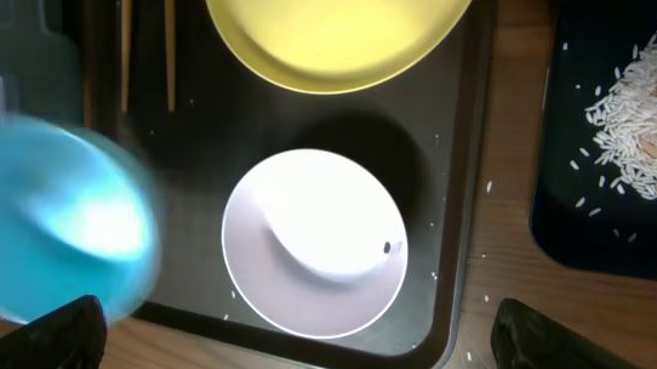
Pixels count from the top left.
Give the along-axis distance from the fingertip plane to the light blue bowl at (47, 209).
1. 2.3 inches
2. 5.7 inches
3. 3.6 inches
2
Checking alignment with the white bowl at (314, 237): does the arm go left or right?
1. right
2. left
1
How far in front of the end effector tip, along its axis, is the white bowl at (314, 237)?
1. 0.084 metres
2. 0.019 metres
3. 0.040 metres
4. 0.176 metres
4
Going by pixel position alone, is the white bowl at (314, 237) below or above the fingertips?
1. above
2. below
1
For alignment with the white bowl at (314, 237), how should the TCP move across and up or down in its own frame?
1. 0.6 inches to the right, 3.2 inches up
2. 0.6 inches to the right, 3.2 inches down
2
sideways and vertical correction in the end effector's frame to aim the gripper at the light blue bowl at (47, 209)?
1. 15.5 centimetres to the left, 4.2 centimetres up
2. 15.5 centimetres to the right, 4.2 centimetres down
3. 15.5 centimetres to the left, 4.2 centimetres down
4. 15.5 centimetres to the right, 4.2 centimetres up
3
